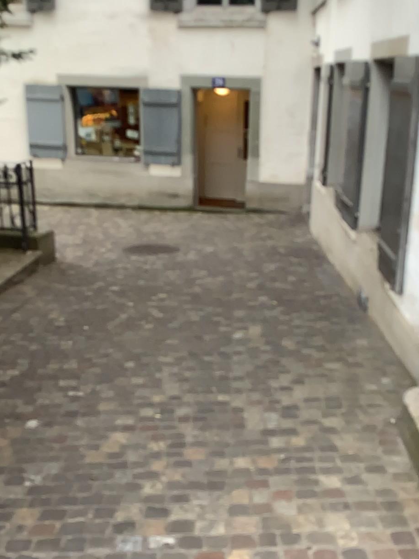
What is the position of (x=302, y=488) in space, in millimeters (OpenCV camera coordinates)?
(384, 869, 2995)

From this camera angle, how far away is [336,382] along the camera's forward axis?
4190 mm

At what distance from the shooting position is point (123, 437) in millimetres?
3574

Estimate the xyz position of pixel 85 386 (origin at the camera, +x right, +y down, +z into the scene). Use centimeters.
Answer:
(-74, 63, 430)

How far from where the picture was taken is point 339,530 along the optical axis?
268cm

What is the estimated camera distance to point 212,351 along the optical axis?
485cm

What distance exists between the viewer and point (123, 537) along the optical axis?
2.69 m

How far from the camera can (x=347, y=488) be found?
9.75 ft

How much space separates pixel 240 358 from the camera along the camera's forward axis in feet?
15.4

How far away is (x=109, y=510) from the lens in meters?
2.89

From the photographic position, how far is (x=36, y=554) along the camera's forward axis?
2.59 meters
